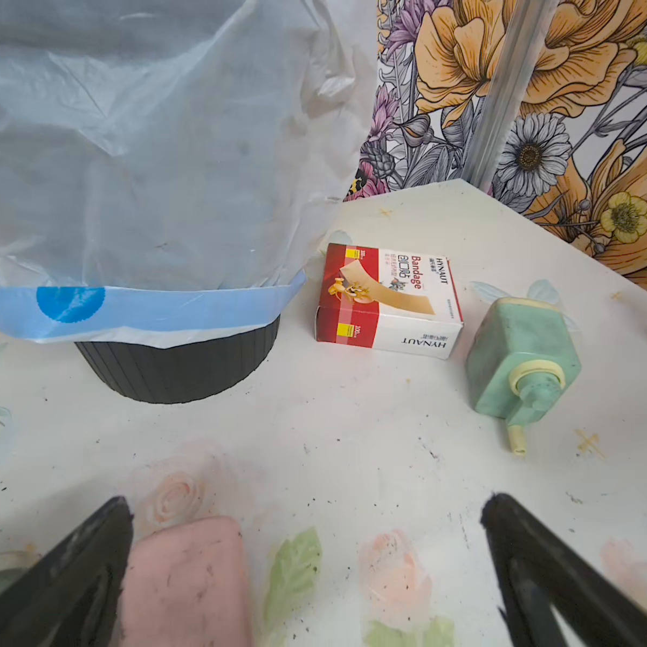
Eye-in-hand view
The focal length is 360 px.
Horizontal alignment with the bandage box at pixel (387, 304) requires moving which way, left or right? right
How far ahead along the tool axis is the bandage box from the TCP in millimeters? 248
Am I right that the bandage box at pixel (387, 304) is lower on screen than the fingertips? no
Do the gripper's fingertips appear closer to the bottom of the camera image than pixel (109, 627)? no
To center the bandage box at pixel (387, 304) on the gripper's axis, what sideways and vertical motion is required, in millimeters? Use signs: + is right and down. [70, 60]
